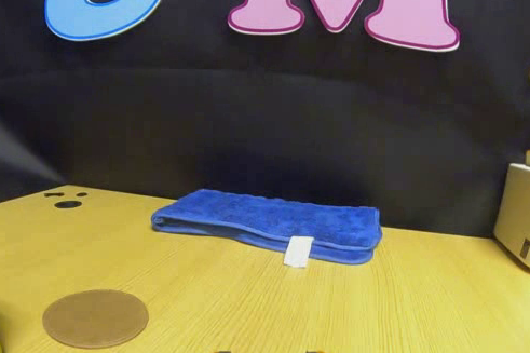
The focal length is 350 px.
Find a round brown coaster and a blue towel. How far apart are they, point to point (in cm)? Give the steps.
Round brown coaster: at (94, 318), depth: about 26.8 cm
Blue towel: at (261, 221), depth: about 57.3 cm
Gap in the image plane: about 17.0 cm
Depth gap = 57.3 - 26.8 = 30.5 cm
Total distance = sqrt(gap in the image plane^2 + depth gap^2) = sqrt(17.0^2 + 30.5^2) = 34.9 cm
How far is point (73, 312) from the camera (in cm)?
26.9
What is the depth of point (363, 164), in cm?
60.1
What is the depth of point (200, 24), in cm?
51.5
